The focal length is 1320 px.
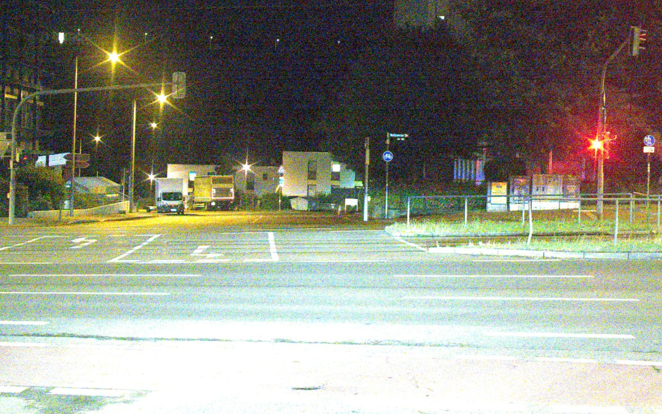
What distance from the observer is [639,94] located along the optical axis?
203 feet

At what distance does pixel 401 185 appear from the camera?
59901 millimetres

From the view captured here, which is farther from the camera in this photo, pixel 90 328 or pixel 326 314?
pixel 326 314

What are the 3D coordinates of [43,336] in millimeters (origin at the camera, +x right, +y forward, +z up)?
(-2772, 12794, -1235)

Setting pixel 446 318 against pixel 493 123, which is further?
pixel 493 123

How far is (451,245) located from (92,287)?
11.7 metres

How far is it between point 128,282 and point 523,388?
1001 cm

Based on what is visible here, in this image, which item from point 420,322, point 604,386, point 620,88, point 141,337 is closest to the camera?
point 604,386

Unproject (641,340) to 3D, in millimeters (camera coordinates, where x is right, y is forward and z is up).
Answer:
(3119, 13274, -1337)

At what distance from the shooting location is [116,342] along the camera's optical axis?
40.7 feet

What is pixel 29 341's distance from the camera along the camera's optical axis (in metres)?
12.4

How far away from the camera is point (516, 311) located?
1565 centimetres

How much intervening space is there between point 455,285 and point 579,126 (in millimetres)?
32687

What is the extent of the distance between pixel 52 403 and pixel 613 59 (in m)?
45.7

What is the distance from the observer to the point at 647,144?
57797 mm

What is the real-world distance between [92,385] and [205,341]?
2.90m

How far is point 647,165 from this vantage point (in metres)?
57.9

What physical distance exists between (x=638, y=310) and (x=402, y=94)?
42.8m

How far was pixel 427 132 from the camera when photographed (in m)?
57.9

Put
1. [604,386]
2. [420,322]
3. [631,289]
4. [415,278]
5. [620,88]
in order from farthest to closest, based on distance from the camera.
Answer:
1. [620,88]
2. [415,278]
3. [631,289]
4. [420,322]
5. [604,386]

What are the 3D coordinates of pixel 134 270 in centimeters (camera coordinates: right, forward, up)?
(-319, 2158, -103)

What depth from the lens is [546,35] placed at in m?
54.0
